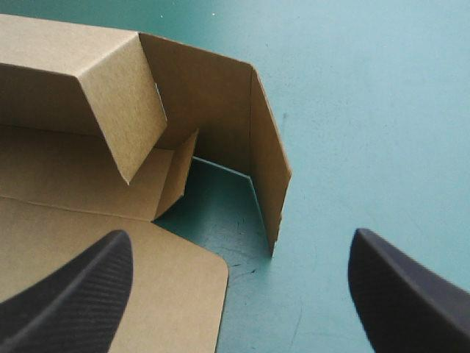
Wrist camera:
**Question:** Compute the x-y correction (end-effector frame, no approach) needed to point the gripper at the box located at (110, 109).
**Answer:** left 104 millimeters, up 5 millimeters

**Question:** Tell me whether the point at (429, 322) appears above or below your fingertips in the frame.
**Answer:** below

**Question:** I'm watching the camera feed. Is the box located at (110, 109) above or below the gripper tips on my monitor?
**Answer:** above

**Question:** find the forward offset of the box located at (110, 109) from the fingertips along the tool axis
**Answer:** approx. 193 millimeters

